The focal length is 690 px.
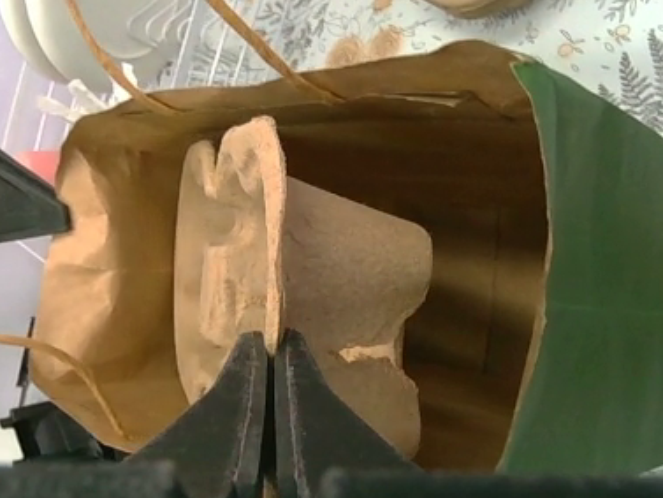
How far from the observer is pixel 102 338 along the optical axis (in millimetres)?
295

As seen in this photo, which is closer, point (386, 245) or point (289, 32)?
point (386, 245)

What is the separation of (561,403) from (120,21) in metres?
0.56

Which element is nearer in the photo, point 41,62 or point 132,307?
point 132,307

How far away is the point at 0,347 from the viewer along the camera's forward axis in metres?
0.84

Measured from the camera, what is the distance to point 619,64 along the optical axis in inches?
16.31

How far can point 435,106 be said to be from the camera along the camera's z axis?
0.24 m

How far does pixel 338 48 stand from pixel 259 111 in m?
0.33

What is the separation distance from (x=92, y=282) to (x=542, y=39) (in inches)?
12.57

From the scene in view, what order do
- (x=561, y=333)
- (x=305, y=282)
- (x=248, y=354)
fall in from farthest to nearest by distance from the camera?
(x=561, y=333), (x=305, y=282), (x=248, y=354)

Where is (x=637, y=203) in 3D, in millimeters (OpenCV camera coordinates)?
(93, -14, 217)

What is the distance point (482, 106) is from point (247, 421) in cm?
16.6

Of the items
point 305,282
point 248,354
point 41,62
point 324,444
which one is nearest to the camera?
point 324,444

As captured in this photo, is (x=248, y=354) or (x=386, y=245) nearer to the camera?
(x=248, y=354)

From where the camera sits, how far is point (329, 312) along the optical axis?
156 millimetres

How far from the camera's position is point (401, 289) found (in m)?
0.17

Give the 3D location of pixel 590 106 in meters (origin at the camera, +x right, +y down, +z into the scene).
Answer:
(0.070, -0.039, 0.193)

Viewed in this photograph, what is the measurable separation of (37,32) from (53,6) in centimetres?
2.6

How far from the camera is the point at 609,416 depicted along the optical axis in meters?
0.21

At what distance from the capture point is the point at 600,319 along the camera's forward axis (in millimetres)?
202

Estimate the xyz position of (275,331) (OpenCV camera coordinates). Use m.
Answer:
(-0.011, 0.016, 0.132)

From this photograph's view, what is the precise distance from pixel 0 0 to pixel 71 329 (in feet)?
1.34

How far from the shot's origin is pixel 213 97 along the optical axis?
264 millimetres
